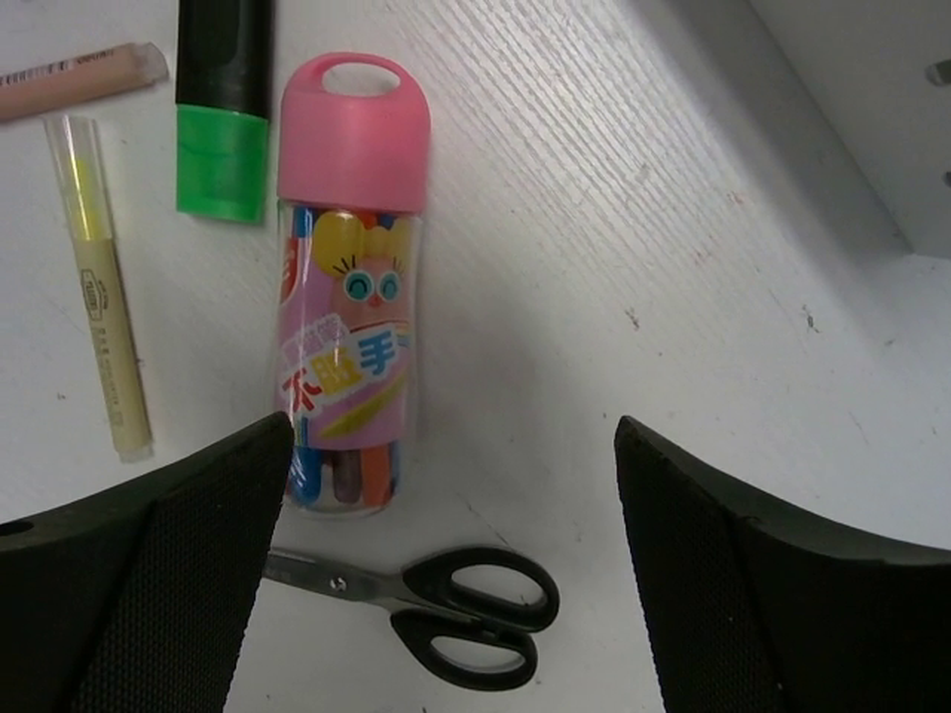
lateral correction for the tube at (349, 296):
left
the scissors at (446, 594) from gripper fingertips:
11.0 centimeters
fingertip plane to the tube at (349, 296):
3.5 centimeters
